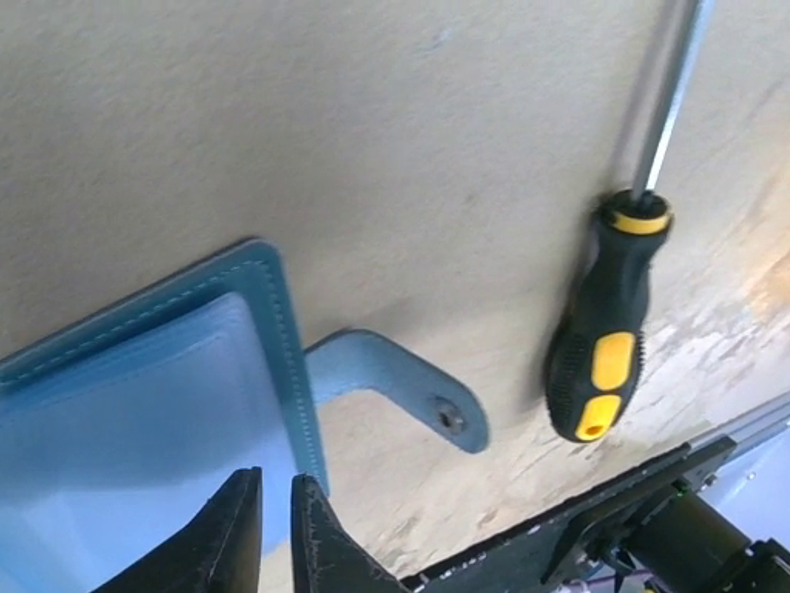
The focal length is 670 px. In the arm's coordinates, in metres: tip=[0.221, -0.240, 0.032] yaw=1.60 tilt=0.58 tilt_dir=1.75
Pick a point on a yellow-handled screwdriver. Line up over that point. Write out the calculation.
Yellow-handled screwdriver: pixel (593, 355)
Spot straight below the gripper: (238, 435)
Error right in the picture ≈ 0.126 m
Error up in the picture ≈ -0.026 m, after correcting for the viewing angle (in raw pixels, the point is above the landing spot)
Picture right, in the arm's axes = (cos(yaw), sin(yaw)) = (cos(1.60), sin(1.60)) = (-0.029, 1.000)
Picture up, in the arm's axes = (-sin(yaw), cos(yaw)) = (-1.000, -0.029)
Move = error right × picture right + error up × picture up = 0.126 × (-0.029, 1.000) + (-0.026) × (-1.000, -0.029) = (0.022, 0.127) m
New position = tip + move = (0.221, -0.240) + (0.022, 0.127) = (0.243, -0.113) m
Length of the move = √(0.022² + 0.127²) = 0.129 m
Lined up before moving (within 0.02 m)? 0.129 ≥ 0.02, so no
